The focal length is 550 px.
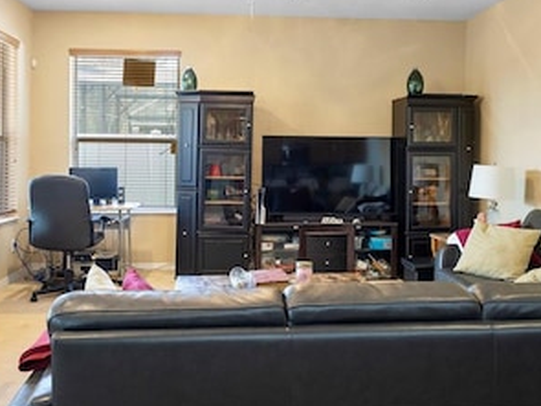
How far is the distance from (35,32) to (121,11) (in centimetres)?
93

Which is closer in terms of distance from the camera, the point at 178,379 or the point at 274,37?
the point at 178,379

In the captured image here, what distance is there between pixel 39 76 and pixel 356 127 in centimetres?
340

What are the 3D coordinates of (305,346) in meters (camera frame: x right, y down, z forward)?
(0.10, 0.41, 1.62)

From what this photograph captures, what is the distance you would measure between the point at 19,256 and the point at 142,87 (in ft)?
6.92

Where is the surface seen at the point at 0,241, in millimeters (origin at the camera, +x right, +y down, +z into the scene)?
(-2469, 342, 5099)

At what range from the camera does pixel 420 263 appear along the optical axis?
195 inches

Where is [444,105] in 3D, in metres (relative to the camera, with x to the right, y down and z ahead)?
(1.75, -0.99, 5.54)

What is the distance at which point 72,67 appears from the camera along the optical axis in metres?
5.79

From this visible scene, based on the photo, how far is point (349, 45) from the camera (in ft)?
19.3

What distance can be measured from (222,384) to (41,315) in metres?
3.35

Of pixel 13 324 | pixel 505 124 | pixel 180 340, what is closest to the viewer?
pixel 180 340

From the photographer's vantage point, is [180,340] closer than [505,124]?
Yes

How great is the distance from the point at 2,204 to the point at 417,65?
14.7 feet

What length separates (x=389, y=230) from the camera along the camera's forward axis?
18.6 ft

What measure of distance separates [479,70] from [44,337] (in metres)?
5.07

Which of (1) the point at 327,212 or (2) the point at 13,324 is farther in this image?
(1) the point at 327,212

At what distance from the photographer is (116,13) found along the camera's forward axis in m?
5.72

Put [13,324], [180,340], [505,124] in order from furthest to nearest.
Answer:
[505,124] > [13,324] > [180,340]

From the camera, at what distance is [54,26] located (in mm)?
5714

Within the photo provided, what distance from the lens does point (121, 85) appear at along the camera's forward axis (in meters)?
5.90

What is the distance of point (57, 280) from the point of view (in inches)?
200

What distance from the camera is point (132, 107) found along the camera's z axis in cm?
595
